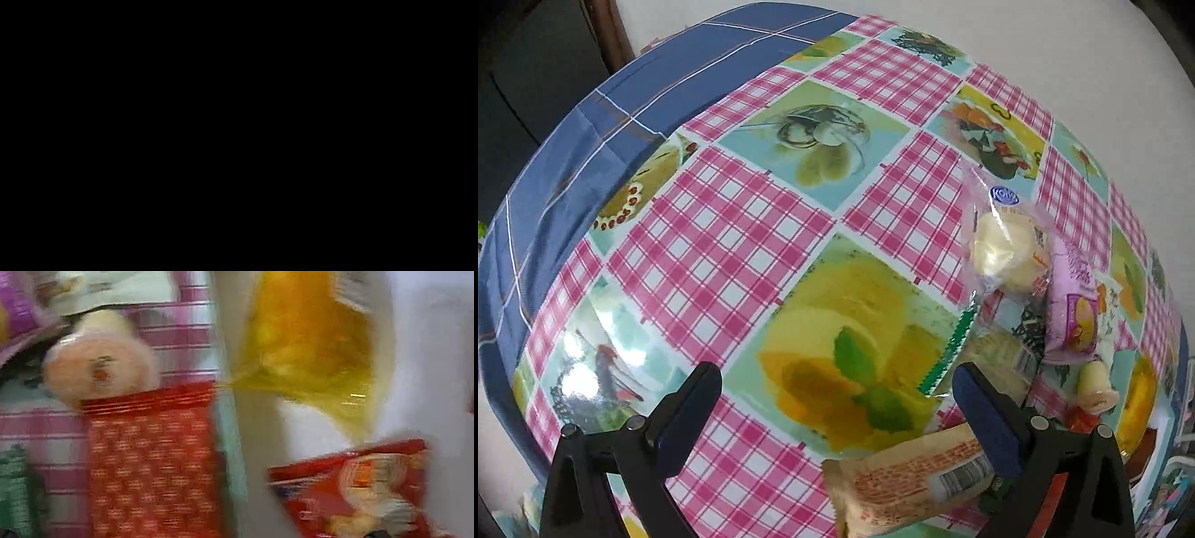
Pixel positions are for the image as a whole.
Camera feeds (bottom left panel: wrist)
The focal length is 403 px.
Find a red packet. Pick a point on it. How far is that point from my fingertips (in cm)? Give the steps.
Where the fingertips would meet: pixel (188, 524), depth ~ 12.9 cm
Red packet: pixel (160, 529), depth ~ 15.6 cm
Forward = object depth - fingertip depth = 15.6 - 12.9 = 2.7 cm
Right of the fingertips ~ -1.1 cm
Down from the fingertips ~ 1.0 cm
Total distance = sqrt(forward**2 + right**2 + down**2) = sqrt(2.7**2 + (-1.1)**2 + 1.0**2) = 3.1 cm
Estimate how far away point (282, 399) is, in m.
0.182
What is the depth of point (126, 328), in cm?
17.8
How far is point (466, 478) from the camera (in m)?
0.163
